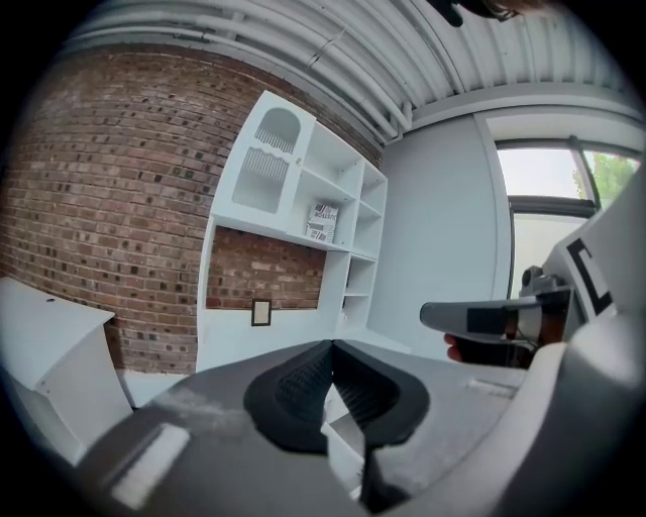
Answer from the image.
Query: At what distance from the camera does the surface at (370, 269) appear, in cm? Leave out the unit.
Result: 105.2
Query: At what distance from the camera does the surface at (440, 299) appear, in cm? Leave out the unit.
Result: 91.4
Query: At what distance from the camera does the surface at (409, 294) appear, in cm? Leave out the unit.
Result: 109.9
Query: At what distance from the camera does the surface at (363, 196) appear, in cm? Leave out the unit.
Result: 117.1
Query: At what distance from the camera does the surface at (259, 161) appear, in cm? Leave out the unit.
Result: 51.2
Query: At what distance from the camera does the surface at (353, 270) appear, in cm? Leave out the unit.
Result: 117.5
